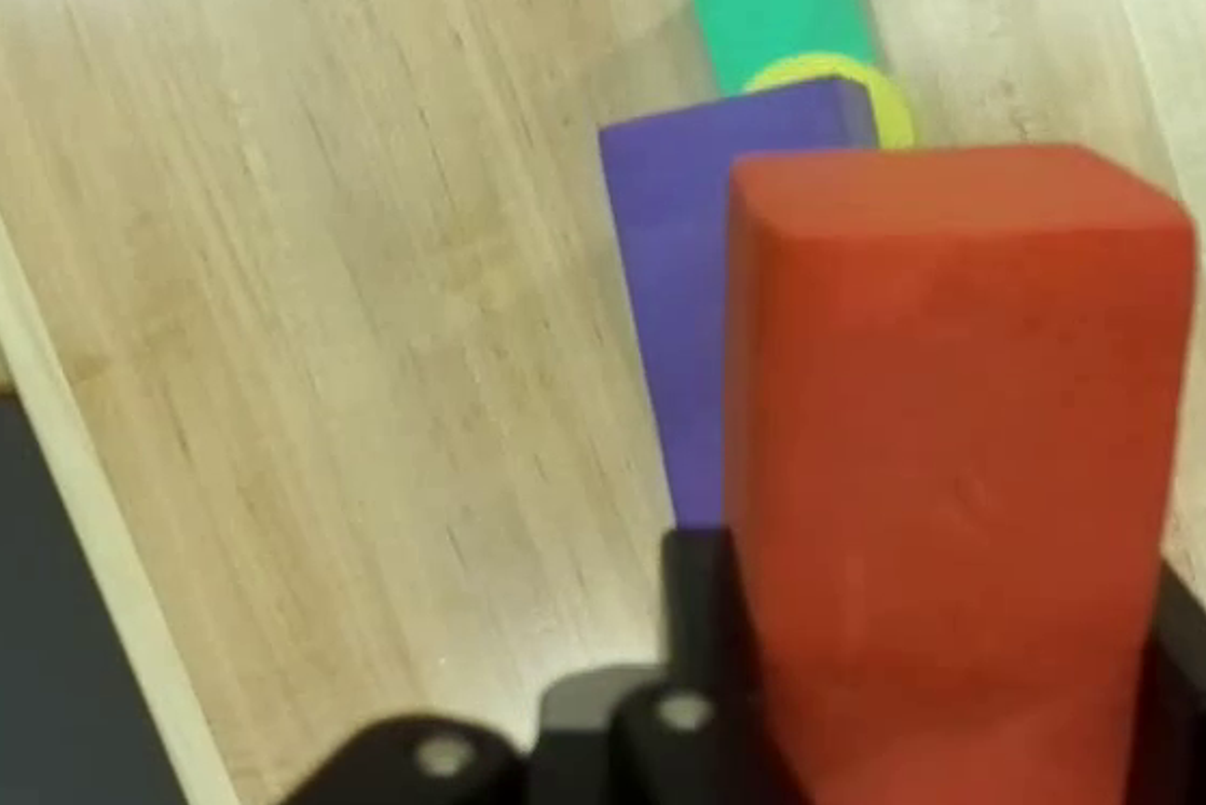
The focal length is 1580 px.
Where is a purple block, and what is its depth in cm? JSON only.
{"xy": [659, 264], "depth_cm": 24.0}
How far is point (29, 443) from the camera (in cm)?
167.9
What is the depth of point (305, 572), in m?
0.517
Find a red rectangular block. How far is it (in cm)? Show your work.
Location: (952, 417)
Endpoints: (740, 566), (1156, 572)
Span in pixels = √((1156 − 740)² + (572 − 566)²) = 416 px
Actual span ≈ 3.6 cm
Distance from the camera = focal length × actual span / span in pixels = 1580 × 3.6 / 416 = 13.7 cm
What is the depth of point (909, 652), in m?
0.139
